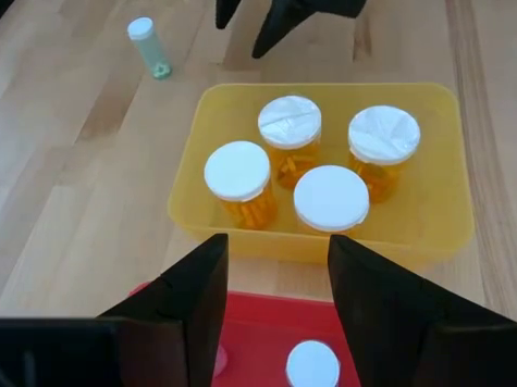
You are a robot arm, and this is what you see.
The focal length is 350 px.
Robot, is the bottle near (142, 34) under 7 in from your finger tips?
no
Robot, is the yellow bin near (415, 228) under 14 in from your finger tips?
yes
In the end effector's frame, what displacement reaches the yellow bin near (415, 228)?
4.7 in to the right, then 2.4 in down, then 5.8 in forward
